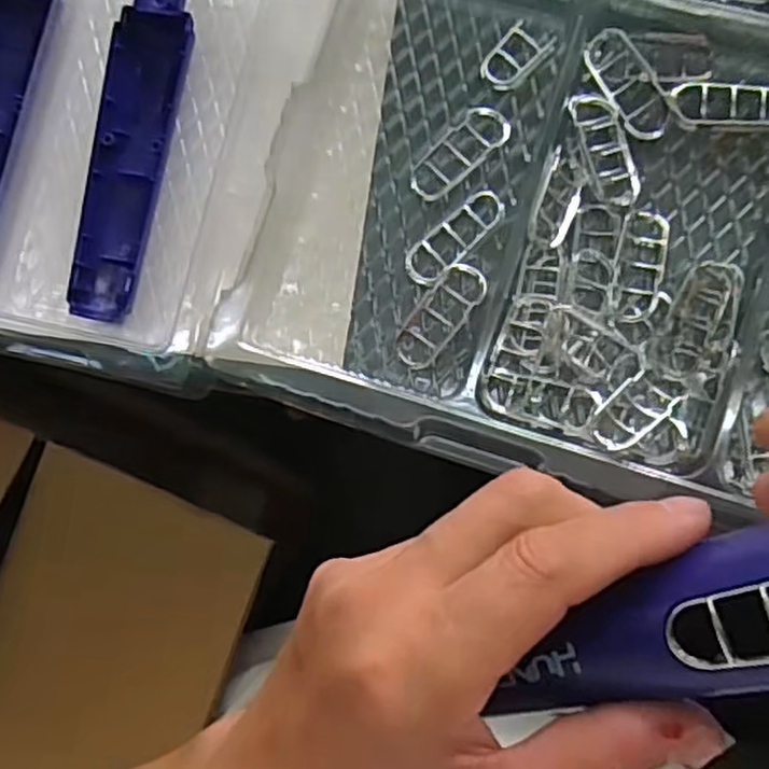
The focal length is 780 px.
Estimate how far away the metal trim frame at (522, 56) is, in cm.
36.2
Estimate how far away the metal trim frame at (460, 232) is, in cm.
35.6
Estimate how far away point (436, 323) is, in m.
0.348
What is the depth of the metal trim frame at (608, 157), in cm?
34.8
